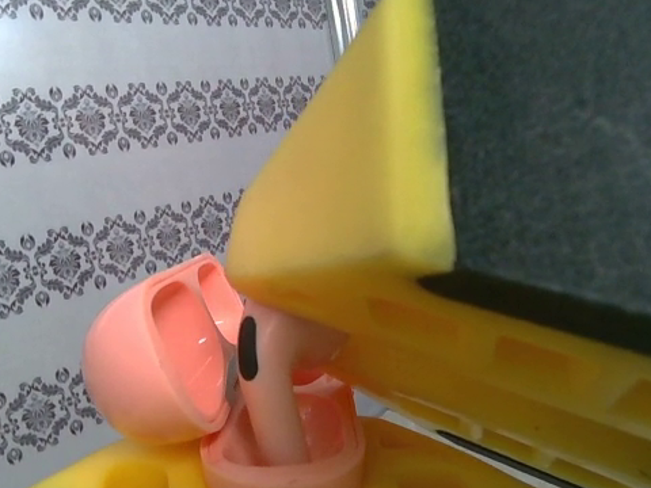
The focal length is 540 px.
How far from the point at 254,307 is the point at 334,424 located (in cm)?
2.2

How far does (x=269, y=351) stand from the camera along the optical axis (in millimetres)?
66

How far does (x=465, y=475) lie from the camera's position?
70 millimetres

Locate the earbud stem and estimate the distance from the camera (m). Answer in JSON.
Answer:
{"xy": [271, 414], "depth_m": 0.066}

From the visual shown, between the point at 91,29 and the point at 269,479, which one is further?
the point at 91,29

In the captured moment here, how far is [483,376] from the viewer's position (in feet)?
0.18

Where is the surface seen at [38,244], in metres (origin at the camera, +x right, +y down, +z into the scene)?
(-0.274, 0.001, 0.488)

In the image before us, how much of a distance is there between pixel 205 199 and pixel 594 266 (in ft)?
2.01

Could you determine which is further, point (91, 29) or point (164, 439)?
point (91, 29)

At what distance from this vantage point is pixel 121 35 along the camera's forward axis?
55.3 cm

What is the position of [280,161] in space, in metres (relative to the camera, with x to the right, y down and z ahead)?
(-0.006, -0.010, 0.064)

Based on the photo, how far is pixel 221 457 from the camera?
6.3 cm

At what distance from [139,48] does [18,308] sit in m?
0.30

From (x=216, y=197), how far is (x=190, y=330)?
0.57 metres

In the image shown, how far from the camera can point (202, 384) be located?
0.07 metres

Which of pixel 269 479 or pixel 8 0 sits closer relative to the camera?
pixel 269 479

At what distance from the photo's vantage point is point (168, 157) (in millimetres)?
592

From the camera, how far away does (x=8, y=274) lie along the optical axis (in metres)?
0.47
